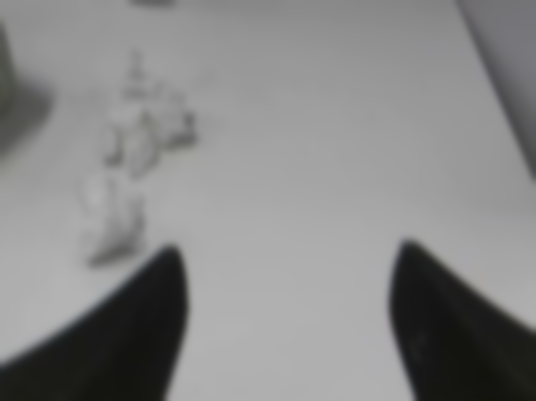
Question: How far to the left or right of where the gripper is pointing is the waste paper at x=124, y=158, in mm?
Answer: 146 to the left

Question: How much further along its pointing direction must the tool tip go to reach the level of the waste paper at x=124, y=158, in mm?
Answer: 288

